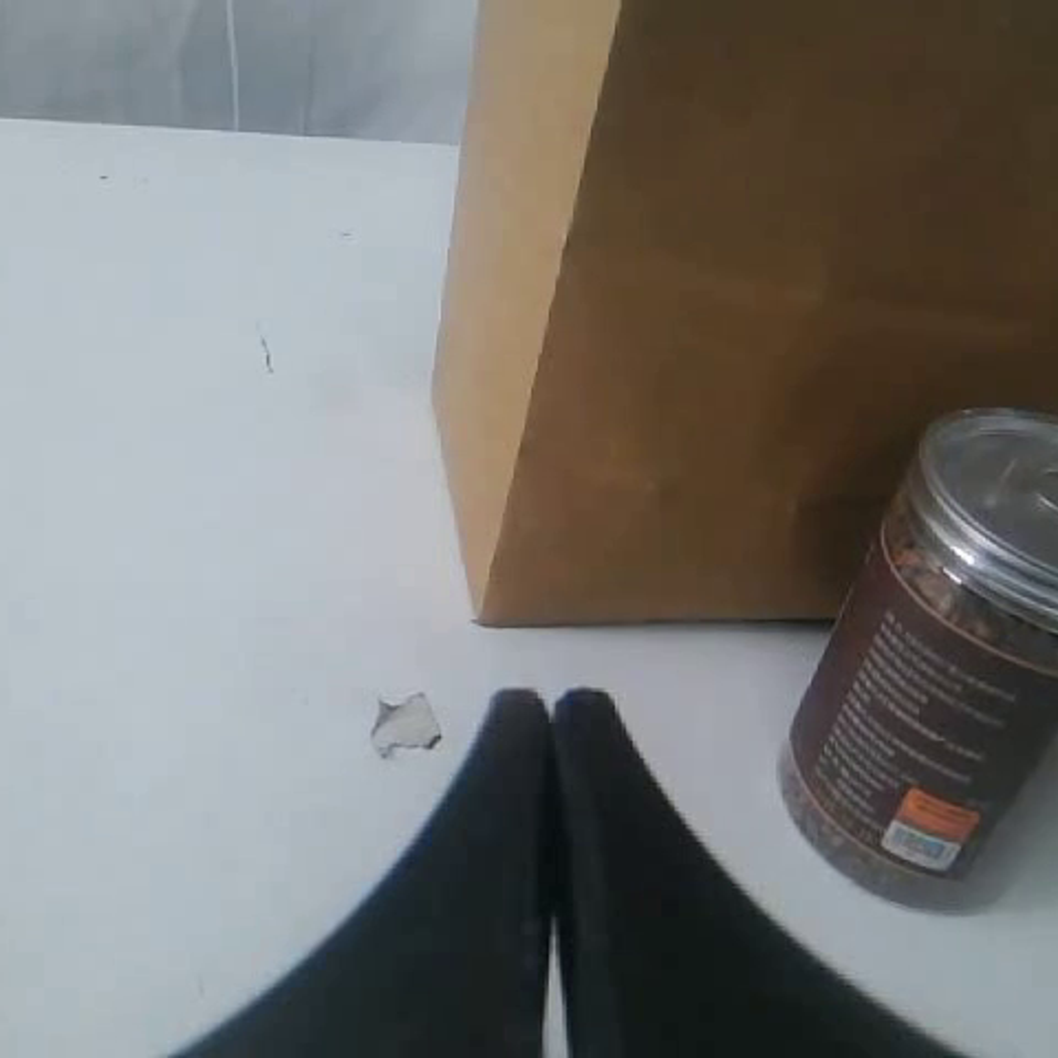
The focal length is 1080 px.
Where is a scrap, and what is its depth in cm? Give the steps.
Location: (408, 724)
Endpoints: (371, 731), (435, 717)
Apparent size = √((435 − 371)² + (731 − 717)²) = 66 px
True size ≈ 2.0 cm
Distance = focal length × true size / apparent size = 1080 × 2.0 / 66 = 32.7 cm
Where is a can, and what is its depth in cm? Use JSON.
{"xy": [1001, 649], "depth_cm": 25.2}
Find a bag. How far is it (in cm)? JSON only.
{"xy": [825, 289], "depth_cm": 29.2}
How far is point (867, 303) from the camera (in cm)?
29.7
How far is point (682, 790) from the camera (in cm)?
32.5
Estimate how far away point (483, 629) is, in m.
0.36
